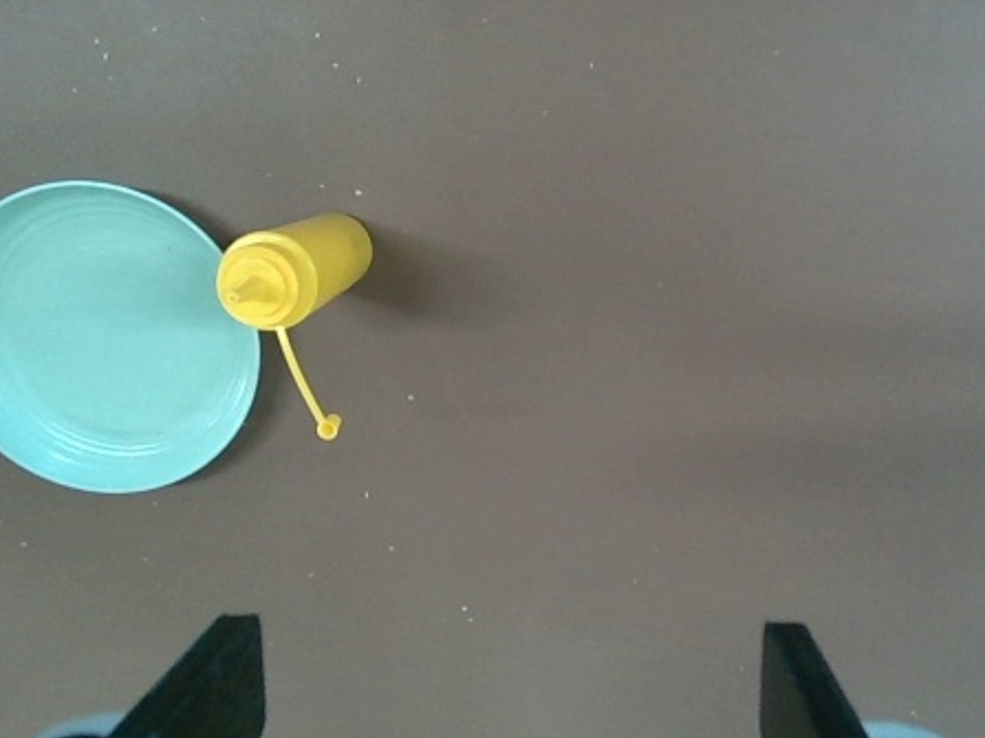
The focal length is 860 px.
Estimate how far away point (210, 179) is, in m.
0.527
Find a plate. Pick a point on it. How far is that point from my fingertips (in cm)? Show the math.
Where the fingertips would meet: pixel (520, 640), depth ≈ 16.4 cm
Plate: pixel (89, 346), depth ≈ 54.3 cm
Forward = object depth − fingertip depth = 54.3 − 16.4 = 37.9 cm
Right of the fingertips ≈ -30.1 cm
Down from the fingertips ≈ -4.9 cm
Total distance = √(forward² + right² + down²) = √(37.9² + (-30.1)² + (-4.9)²) = 48.6 cm
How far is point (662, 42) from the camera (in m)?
0.516
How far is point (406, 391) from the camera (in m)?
0.560
